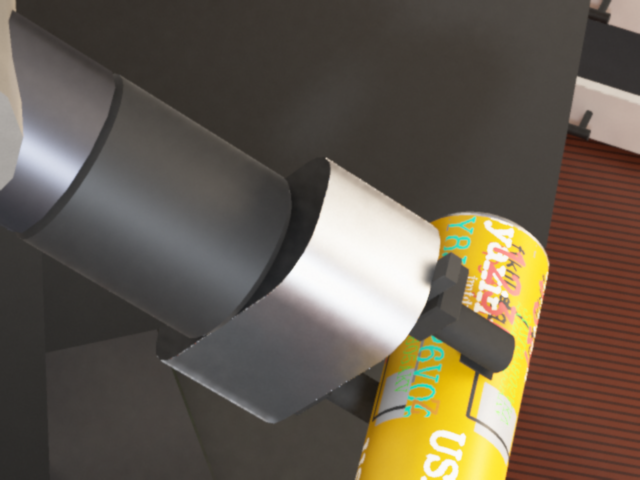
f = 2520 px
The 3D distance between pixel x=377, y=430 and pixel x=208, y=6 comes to 25 cm.
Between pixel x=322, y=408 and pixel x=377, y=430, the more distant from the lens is pixel x=322, y=408.
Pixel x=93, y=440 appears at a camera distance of 128 cm.
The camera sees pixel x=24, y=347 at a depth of 117 cm.
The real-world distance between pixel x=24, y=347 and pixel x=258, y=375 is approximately 28 cm.
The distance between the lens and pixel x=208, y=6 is 109 cm.
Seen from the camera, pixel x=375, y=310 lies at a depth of 87 cm.
